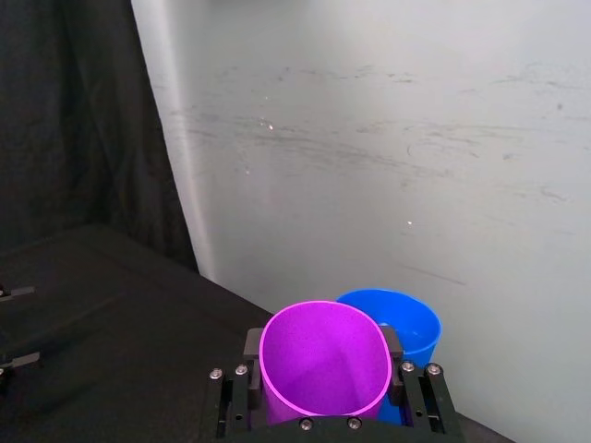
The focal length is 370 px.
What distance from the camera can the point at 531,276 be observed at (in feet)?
1.778

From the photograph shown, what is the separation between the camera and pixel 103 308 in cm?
51.7

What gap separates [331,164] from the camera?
70.3cm

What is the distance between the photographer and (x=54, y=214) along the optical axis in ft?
2.553

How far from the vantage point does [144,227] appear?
96.0 centimetres

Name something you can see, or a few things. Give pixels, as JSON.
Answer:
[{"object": "blue cup", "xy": [408, 325]}, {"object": "purple cup", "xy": [323, 369]}]

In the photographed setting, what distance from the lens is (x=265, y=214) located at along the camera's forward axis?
880mm

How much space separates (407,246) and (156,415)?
48.1cm

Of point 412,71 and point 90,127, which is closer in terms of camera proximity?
point 412,71

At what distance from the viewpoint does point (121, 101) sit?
829 millimetres

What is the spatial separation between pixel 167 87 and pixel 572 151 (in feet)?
2.816

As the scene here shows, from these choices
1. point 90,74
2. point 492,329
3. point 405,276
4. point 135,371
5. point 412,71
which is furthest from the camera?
point 90,74

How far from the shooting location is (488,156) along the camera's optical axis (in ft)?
1.711

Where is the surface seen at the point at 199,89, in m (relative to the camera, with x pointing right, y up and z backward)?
(-0.230, 0.318, -0.871)

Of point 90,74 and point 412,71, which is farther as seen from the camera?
point 90,74

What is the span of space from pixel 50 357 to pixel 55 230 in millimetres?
443

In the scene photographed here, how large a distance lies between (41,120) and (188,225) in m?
0.455

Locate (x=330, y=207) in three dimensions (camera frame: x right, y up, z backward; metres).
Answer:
(0.072, 0.031, -0.745)
